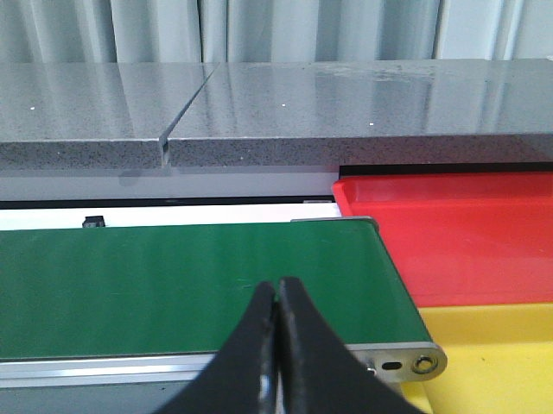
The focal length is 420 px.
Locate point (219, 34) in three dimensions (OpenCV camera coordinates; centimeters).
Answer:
(-13.5, -40.7, 106.8)

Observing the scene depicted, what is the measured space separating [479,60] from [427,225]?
2.302ft

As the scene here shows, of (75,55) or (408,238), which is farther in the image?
(75,55)

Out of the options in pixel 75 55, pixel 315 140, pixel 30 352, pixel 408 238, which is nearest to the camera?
pixel 30 352

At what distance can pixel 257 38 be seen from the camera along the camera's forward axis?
3.539 ft

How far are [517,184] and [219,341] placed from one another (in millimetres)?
468

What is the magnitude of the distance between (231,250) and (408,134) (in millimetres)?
295

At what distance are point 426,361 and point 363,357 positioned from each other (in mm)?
38

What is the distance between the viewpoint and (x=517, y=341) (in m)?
0.338

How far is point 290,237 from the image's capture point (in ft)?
1.183

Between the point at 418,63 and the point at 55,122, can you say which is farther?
the point at 418,63

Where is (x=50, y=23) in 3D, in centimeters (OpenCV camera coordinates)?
(-55.7, -43.3, 107.0)

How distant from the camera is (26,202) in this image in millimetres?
568

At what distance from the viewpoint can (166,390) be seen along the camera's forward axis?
0.258 m

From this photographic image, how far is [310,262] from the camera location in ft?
1.079

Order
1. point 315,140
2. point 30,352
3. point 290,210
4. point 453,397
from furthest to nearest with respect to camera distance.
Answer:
1. point 290,210
2. point 315,140
3. point 453,397
4. point 30,352

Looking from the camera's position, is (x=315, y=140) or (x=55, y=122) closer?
(x=315, y=140)

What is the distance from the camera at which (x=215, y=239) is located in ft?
1.182

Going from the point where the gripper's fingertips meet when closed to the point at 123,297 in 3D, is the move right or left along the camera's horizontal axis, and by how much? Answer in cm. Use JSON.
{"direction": "left", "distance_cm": 10.7}

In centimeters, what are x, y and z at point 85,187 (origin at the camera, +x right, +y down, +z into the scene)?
(-24.7, -1.2, 56.1)

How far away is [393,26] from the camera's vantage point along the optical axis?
1.044 m

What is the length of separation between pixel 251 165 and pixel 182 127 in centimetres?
10.8

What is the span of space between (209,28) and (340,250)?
879 mm

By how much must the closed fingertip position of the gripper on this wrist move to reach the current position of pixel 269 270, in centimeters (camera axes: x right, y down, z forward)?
(-0.7, 2.3, 20.4)

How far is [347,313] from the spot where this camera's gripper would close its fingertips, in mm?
173

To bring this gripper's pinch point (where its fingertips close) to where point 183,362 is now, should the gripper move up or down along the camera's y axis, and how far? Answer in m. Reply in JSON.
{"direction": "down", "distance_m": 0.065}

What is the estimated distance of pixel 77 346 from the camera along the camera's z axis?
0.255 metres
